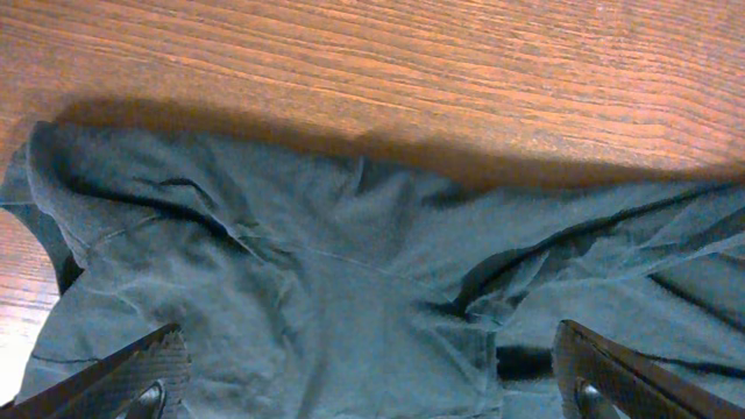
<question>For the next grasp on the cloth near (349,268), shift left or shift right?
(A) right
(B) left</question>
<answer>B</answer>
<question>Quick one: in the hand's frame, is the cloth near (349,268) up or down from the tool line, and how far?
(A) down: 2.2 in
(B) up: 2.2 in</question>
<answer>A</answer>
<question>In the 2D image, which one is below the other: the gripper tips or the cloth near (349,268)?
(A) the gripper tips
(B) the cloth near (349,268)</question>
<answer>A</answer>
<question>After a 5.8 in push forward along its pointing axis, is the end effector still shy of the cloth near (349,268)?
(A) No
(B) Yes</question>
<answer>A</answer>
